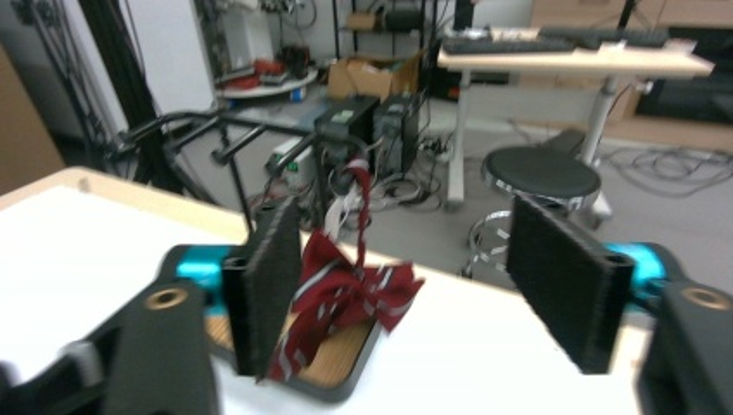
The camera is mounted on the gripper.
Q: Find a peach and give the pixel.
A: No peach in view.
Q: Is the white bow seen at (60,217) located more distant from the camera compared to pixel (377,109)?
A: Not visible.
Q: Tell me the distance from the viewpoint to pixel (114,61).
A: 118 centimetres.
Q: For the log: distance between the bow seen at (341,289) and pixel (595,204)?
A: 163 centimetres.
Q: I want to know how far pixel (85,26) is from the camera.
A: 124 centimetres.
